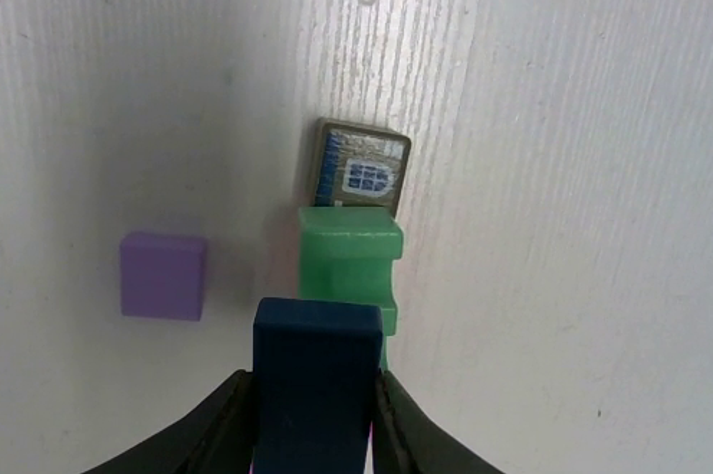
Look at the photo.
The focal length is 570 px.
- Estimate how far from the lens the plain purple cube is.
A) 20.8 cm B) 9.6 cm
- A
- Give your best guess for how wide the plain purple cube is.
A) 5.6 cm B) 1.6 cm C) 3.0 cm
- C
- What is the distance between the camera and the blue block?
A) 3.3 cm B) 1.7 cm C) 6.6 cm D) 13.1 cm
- D
